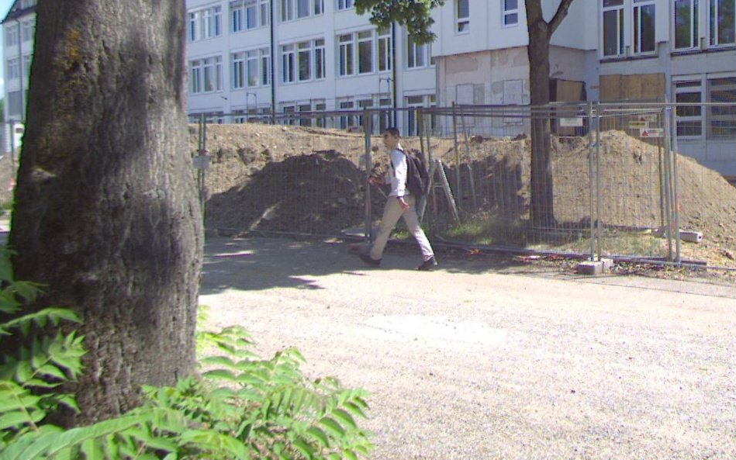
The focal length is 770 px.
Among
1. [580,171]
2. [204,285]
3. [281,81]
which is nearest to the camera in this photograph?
[204,285]

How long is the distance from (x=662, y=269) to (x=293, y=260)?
15.5 ft

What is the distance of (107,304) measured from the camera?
7908 millimetres

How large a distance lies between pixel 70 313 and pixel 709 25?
3039 centimetres

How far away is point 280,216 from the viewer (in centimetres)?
1397

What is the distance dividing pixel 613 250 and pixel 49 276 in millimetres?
6785

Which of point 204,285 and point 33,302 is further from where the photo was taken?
point 204,285

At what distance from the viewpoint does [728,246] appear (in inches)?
455

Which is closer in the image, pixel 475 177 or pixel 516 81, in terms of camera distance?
pixel 475 177

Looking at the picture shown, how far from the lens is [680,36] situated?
128 ft

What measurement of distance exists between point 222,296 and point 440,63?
3215 centimetres

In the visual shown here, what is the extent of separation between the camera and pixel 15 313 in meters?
7.65

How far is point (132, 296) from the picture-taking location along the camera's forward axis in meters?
8.29

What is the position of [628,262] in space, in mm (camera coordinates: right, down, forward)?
(3260, 408, 9344)

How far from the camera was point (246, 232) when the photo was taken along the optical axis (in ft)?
45.2

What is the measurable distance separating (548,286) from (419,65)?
125 ft

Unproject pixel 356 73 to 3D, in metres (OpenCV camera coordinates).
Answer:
(-0.65, -9.66, 49.45)

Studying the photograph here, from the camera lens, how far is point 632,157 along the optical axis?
14.1 meters

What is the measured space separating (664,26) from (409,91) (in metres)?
17.0

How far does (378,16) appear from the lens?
14031 millimetres

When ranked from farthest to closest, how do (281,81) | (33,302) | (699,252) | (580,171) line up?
(281,81), (580,171), (699,252), (33,302)

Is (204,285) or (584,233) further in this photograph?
(584,233)

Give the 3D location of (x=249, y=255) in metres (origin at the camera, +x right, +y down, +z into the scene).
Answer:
(-1.58, 0.32, 11.01)
